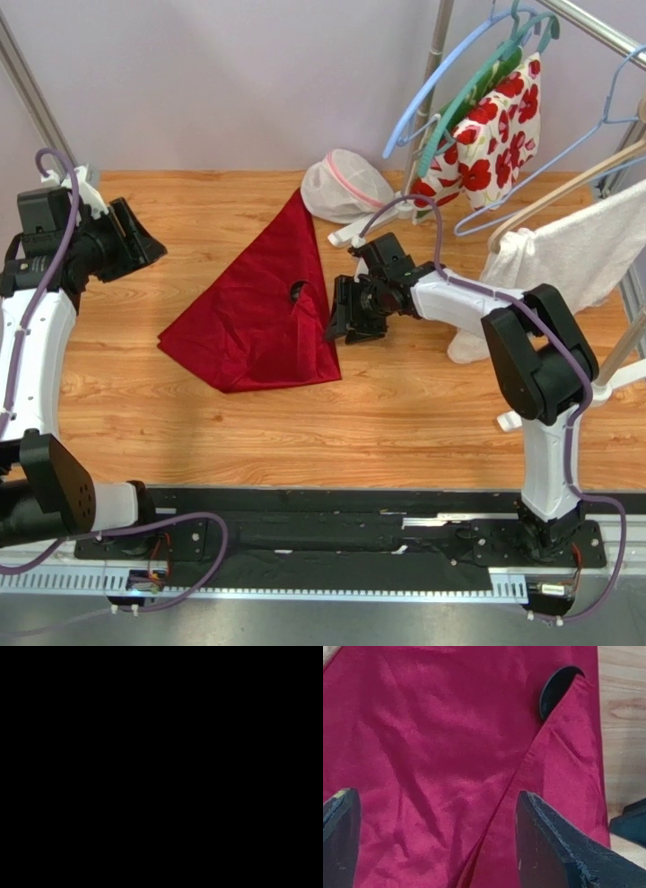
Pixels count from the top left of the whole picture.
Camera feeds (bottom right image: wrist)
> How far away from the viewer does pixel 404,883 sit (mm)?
391
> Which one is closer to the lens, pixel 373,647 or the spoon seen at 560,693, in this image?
pixel 373,647
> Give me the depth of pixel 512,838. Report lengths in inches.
17.4
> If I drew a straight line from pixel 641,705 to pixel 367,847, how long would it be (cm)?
29.6
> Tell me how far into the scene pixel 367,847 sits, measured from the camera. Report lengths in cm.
37.4
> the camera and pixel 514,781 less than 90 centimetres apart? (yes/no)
Yes
